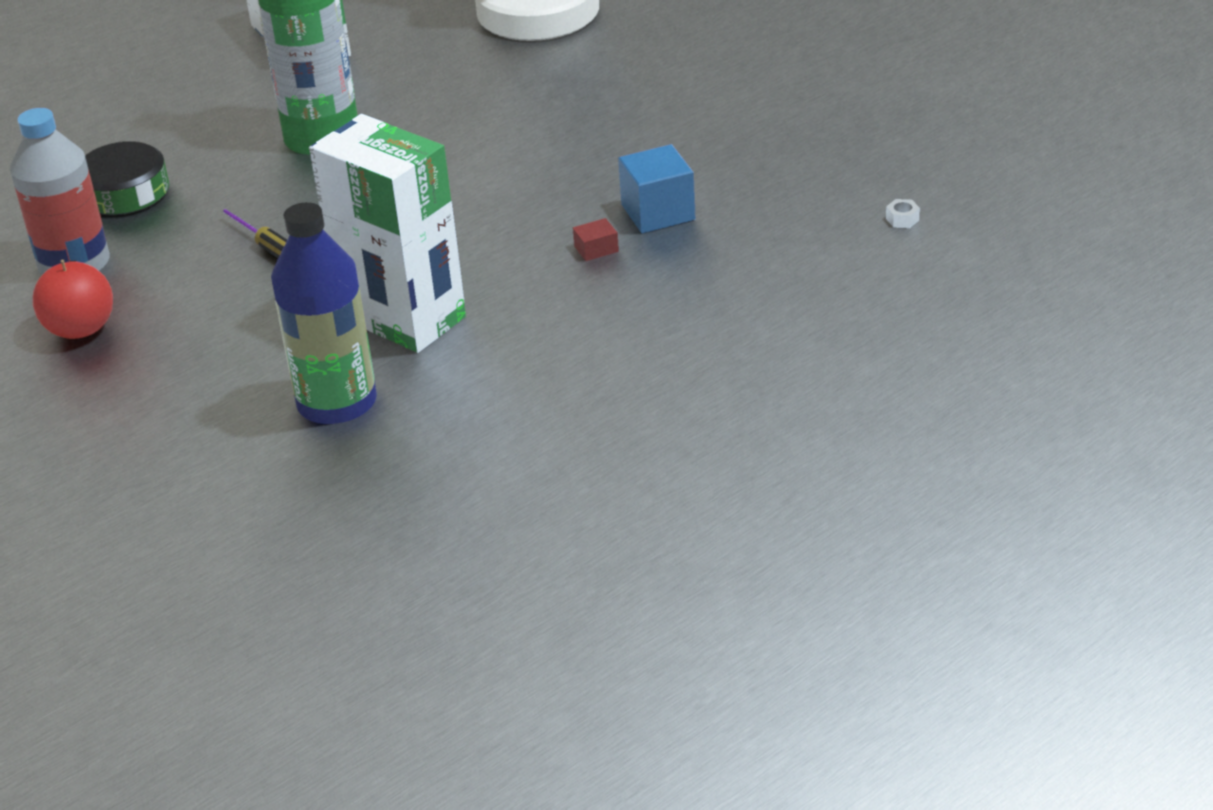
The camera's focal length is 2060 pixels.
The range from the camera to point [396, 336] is one hundred seventy-five centimetres.
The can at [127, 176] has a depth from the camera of one hundred ninety-three centimetres.
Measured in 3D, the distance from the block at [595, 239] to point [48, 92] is sixty-seven centimetres.
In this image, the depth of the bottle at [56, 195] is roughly one hundred eighty-one centimetres.
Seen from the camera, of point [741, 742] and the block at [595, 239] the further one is the block at [595, 239].
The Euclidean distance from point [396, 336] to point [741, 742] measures fifty-four centimetres.
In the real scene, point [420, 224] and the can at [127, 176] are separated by thirty-nine centimetres, point to point.
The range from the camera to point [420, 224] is one hundred sixty-nine centimetres.
